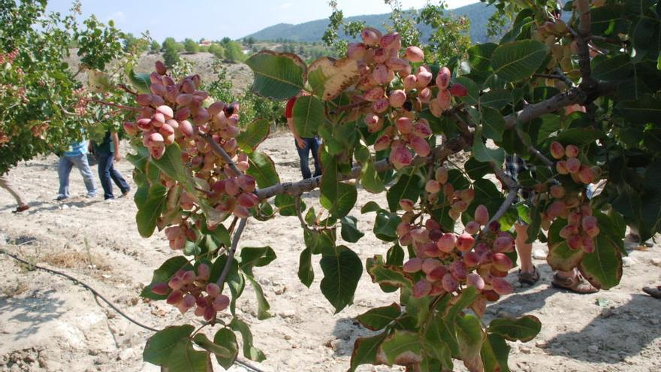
Tell me how wide the sandal located at (x=574, y=284) is. Measure in feet. Tell me briefly.
Maybe 0.3 ft.

How long is the sandal located at (x=574, y=284), measured along its longest visible side? Measure in feet. Tell me briefly.
Roughly 0.9 ft at its longest.

